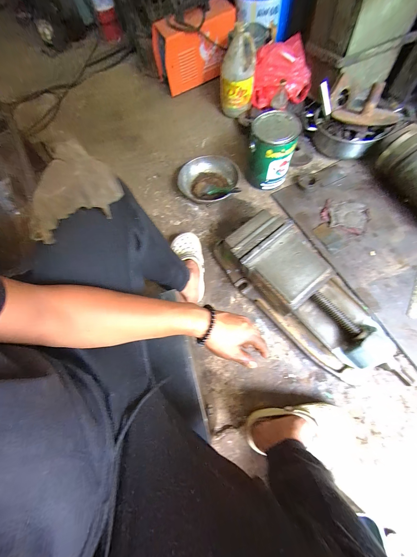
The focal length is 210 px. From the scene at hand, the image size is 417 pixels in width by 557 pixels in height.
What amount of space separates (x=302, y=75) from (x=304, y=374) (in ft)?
4.06

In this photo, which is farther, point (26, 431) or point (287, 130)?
point (287, 130)

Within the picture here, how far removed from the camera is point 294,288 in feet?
1.93

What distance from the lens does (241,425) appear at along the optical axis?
58.6cm

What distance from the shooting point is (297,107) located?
1.03 metres

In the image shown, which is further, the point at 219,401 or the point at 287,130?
the point at 287,130

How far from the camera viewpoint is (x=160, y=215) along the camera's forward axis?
2.985ft

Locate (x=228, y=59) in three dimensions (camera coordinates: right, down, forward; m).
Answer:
(0.087, -0.936, 0.885)

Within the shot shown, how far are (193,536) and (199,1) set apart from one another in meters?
2.33

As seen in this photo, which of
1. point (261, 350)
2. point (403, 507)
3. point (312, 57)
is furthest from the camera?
point (312, 57)

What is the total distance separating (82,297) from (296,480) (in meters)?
0.37

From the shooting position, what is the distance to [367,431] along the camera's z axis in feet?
1.90

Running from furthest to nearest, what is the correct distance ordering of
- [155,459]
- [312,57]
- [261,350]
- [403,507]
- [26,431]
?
[312,57], [403,507], [261,350], [155,459], [26,431]

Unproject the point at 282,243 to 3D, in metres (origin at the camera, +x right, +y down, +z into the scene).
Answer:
(0.227, -0.107, 0.636)

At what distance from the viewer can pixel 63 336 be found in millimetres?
256

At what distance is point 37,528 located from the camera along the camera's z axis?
0.509 feet

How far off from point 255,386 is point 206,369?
157 millimetres

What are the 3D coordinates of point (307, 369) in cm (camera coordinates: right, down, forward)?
(30.5, 27.9, 63.5)

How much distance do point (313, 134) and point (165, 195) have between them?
724mm

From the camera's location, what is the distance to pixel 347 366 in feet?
1.97

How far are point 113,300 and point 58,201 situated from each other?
0.16 meters

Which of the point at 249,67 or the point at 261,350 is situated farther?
the point at 249,67

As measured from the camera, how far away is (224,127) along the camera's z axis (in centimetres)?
110.1
